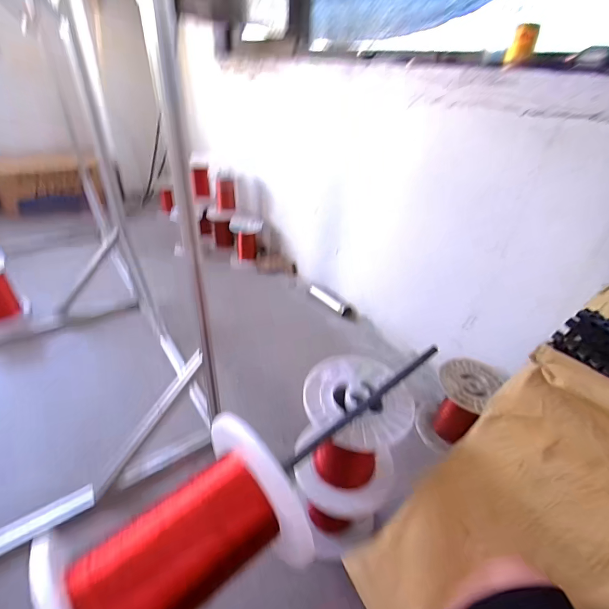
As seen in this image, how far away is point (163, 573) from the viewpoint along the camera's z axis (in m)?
0.35

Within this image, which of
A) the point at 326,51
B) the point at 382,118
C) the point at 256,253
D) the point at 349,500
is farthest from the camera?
the point at 256,253

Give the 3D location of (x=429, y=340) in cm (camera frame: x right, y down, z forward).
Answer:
(44.4, 12.9, 121.8)

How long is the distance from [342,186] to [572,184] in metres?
0.78

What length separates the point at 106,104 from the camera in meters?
2.17

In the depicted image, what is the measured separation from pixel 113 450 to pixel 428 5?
1508 millimetres

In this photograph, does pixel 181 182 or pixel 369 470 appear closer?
pixel 181 182

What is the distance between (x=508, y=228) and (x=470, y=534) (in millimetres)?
708

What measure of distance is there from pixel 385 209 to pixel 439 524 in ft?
3.20

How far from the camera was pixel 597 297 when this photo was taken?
691mm

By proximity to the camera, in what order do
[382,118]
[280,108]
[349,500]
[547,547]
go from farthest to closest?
[280,108], [382,118], [349,500], [547,547]

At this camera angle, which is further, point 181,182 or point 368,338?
point 368,338

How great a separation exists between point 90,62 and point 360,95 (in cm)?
186.0

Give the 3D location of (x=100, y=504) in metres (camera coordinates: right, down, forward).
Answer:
(-0.505, 0.495, 0.847)

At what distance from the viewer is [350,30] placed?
3.675 ft

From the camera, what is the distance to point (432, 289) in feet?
3.81

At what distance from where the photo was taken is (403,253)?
1.23m

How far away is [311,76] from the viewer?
136.0 cm

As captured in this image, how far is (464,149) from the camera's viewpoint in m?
0.95

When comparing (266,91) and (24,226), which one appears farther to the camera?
(24,226)

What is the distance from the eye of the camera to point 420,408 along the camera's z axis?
113.7 centimetres

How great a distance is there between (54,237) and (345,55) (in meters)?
2.13

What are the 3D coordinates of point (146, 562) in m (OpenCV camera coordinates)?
(-0.164, 0.268, 0.354)
